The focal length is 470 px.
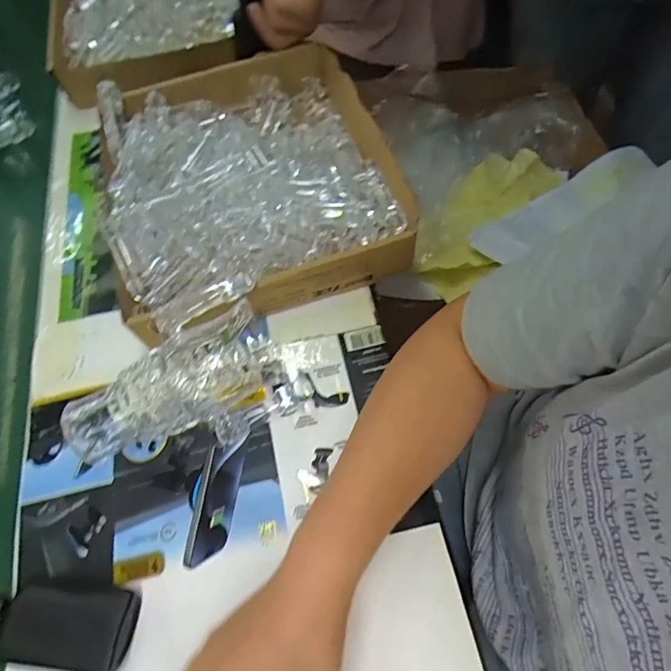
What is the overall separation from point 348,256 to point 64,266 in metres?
0.313

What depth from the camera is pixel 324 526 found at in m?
0.300

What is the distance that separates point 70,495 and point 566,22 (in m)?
0.936

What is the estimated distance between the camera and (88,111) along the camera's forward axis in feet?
2.048

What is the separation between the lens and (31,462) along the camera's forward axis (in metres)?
0.414

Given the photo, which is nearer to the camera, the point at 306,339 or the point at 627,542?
the point at 627,542

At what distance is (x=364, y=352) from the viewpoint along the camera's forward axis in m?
0.439

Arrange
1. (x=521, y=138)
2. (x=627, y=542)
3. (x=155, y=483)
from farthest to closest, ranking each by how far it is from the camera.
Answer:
(x=521, y=138) > (x=155, y=483) > (x=627, y=542)

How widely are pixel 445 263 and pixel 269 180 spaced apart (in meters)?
0.289

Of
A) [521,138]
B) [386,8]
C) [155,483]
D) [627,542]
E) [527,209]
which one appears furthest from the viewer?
[386,8]

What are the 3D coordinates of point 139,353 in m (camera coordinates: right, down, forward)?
(-0.191, 0.018, 0.458)

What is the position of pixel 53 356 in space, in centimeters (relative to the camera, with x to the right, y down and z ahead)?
(-27.5, 2.0, 45.6)

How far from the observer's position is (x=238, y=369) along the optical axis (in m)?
0.406

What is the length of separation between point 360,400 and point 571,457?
0.598 ft

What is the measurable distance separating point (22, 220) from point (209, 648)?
583 mm

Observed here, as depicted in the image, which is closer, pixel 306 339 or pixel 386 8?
pixel 306 339

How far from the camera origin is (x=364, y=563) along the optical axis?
0.290 meters

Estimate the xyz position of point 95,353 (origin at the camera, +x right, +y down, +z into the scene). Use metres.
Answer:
(-0.235, 0.018, 0.458)

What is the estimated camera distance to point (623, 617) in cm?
24.4

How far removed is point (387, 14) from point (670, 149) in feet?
1.809

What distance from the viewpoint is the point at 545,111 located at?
0.635m

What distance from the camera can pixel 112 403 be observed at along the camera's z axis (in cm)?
37.2

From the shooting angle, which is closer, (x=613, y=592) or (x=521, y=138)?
(x=613, y=592)
